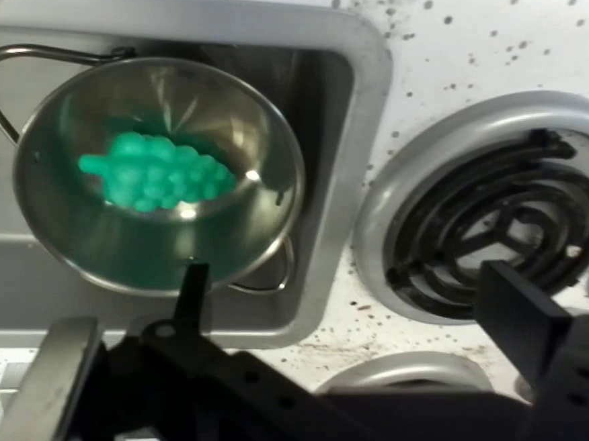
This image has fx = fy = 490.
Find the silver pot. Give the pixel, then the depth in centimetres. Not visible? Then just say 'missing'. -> 147,258, 24.0cm
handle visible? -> Yes
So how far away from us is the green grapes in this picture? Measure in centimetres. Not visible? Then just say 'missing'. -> 21.7cm
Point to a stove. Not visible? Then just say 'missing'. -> 496,232
